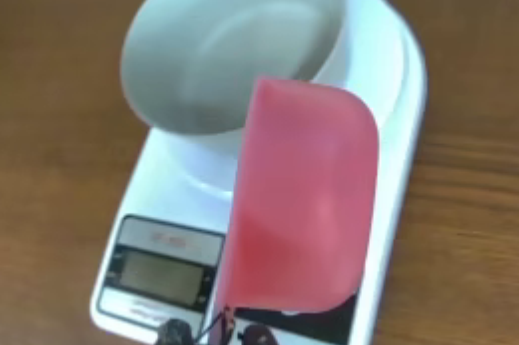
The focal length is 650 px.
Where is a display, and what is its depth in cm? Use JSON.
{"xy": [156, 276], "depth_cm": 34.4}
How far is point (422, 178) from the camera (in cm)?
32.8
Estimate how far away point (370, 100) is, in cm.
31.8
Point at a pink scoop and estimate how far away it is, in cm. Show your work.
Position in the image: (310, 140)
Edges: (286, 309), (320, 86)
Span in pixels = sqrt((320 - 286)^2 + (309 - 86)^2) = 226 px
Real span ≈ 3.9 cm
Depth = focal length * real span / span in pixels = 650 * 3.9 / 226 = 11.2 cm
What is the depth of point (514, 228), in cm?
29.8
